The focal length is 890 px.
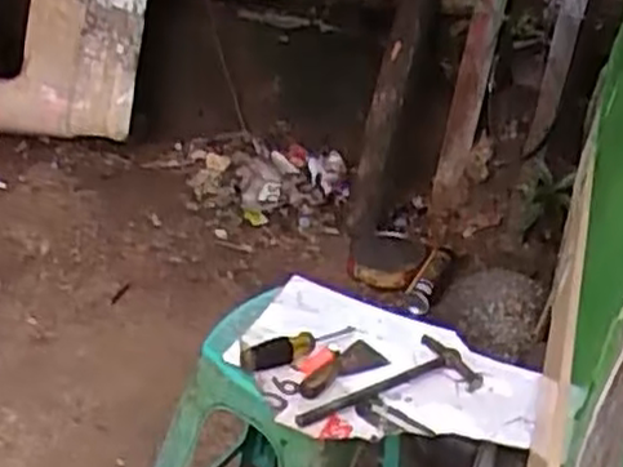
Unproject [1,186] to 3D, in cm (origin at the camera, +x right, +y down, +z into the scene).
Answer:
(-78.5, -12.0, 227.6)

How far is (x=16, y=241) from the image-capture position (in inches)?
83.44

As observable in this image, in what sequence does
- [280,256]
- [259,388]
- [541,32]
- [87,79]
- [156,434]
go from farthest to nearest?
1. [87,79]
2. [280,256]
3. [541,32]
4. [156,434]
5. [259,388]

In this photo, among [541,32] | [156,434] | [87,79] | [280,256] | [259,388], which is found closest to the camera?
[259,388]

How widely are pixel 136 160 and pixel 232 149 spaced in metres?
0.27

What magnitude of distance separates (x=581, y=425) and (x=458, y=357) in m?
0.43

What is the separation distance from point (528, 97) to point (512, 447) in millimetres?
1211

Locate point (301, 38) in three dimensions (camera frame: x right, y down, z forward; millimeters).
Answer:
(-29, -555, 2514)

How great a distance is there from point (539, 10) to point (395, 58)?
0.41 meters

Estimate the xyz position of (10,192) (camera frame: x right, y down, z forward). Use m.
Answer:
(-0.772, -0.105, 2.306)

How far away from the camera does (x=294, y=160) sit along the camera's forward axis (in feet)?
7.97

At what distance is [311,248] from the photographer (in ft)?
7.22

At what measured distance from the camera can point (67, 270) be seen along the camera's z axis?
6.637 ft

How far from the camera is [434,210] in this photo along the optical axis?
2.31 meters

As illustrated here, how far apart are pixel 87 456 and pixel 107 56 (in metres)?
1.30

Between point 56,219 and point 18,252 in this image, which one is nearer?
point 18,252

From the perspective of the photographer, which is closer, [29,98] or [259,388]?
[259,388]

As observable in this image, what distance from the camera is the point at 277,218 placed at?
2302 mm

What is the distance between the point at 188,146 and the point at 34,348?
33.92 inches

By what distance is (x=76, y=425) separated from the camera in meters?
1.67

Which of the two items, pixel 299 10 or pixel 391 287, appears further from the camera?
pixel 299 10

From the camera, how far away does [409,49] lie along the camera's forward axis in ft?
6.93

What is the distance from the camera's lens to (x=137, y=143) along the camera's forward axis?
2.39 metres
